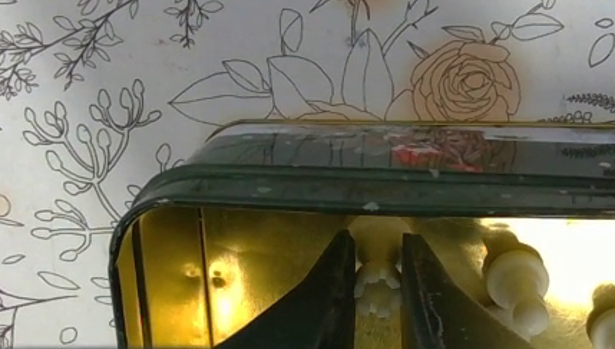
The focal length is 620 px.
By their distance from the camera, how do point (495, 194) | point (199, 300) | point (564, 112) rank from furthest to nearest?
point (199, 300) → point (564, 112) → point (495, 194)

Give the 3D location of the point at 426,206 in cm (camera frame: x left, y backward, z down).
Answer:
(-2.0, -10.3, 0.5)

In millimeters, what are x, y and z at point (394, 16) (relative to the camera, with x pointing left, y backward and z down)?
(-21, -145, -37)

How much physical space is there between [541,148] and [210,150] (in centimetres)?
7.4

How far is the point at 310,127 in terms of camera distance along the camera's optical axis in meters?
0.154

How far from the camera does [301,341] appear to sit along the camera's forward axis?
0.083 m

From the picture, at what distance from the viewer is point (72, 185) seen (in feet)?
0.559

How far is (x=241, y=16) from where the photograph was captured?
15.1 cm

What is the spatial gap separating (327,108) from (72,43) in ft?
0.210

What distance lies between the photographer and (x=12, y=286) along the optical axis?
0.598 feet

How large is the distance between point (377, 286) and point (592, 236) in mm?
57

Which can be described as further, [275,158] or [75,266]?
[75,266]

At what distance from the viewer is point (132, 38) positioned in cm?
15.6

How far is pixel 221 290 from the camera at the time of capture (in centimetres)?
16.9

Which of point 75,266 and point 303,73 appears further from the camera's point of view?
point 75,266

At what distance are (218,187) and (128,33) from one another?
6.5cm

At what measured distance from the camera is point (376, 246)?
0.517ft

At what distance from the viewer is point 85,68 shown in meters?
0.160

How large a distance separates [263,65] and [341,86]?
20 mm

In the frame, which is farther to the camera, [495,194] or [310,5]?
[310,5]

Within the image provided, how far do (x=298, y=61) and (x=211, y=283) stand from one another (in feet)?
0.207

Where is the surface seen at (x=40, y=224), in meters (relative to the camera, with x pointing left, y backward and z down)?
(0.070, -0.175, 0.013)

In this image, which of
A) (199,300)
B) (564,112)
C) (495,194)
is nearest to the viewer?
(495,194)
